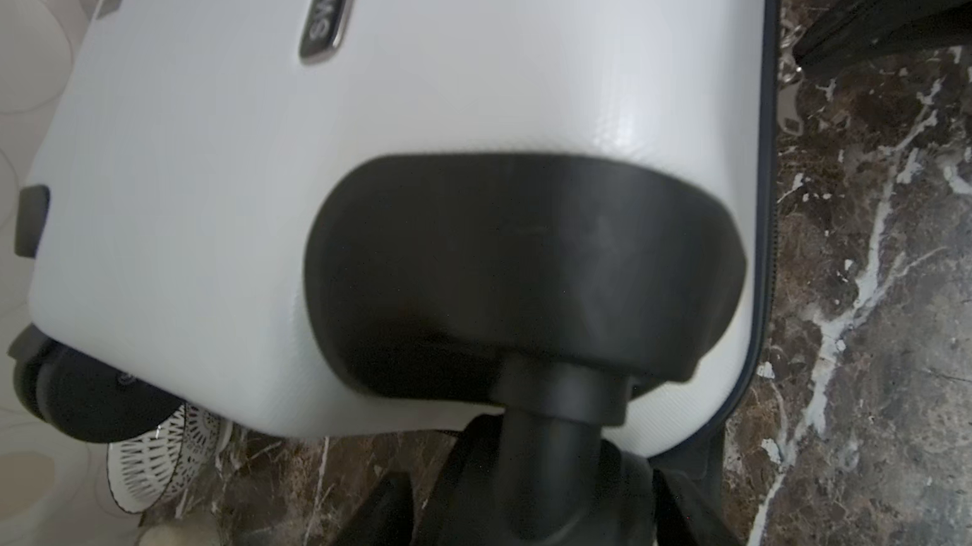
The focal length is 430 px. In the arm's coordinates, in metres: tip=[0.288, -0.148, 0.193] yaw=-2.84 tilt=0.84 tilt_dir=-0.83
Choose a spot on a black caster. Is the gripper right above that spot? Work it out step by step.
Black caster: at (95, 402)
Going straight down, the gripper lands at: (669, 418)
Gap right in the picture: about -0.218 m
Gap up in the picture: about 0.014 m
Picture right, in the arm's axes = (cos(yaw), sin(yaw)) = (cos(-2.84), sin(-2.84)) = (-0.955, -0.297)
Picture up, in the arm's axes = (-sin(yaw), cos(yaw)) = (0.297, -0.955)
Move = gap right * picture right + gap up * picture up = -0.218 * (-0.955, -0.297) + 0.014 * (0.297, -0.955) = (0.212, 0.051) m
Target = tip + move = (0.288, -0.148) + (0.212, 0.051) = (0.500, -0.097) m
Length of the move = sqrt(0.212^2 + 0.051^2) = 0.218 m
Lined up (within 0.02 m)? 0.218 >= 0.02, so no
